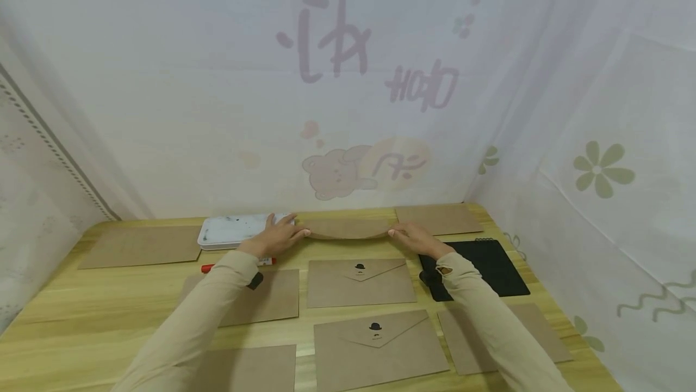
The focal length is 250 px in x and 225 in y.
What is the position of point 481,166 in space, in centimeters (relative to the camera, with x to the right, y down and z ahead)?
(33.1, -8.4, 66.0)

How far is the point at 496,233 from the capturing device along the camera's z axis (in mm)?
665

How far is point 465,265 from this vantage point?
453 mm

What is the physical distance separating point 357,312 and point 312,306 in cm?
8.7

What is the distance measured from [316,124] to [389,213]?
1.130 ft

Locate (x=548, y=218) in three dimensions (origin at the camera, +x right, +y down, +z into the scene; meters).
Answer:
(0.404, 0.052, 0.528)

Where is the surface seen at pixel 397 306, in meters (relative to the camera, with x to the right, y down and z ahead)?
(0.084, 0.243, 0.502)

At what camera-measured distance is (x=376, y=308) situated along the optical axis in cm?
49.6

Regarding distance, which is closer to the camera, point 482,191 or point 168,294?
point 168,294

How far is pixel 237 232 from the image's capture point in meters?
0.57

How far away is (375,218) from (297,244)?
0.706ft

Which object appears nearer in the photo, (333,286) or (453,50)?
(453,50)

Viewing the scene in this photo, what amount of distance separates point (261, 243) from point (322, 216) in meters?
0.22

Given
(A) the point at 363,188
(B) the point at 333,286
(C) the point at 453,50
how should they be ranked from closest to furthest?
(C) the point at 453,50 < (B) the point at 333,286 < (A) the point at 363,188

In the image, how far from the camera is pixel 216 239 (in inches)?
21.69

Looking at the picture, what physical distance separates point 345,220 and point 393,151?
0.23m

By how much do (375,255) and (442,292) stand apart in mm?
164

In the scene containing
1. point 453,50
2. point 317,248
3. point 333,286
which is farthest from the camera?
point 317,248

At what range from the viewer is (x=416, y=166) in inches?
24.68

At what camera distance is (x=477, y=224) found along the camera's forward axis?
27.37 inches

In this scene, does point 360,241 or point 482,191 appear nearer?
point 360,241

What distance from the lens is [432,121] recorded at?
0.54 m

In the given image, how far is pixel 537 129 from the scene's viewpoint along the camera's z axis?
20.46 inches
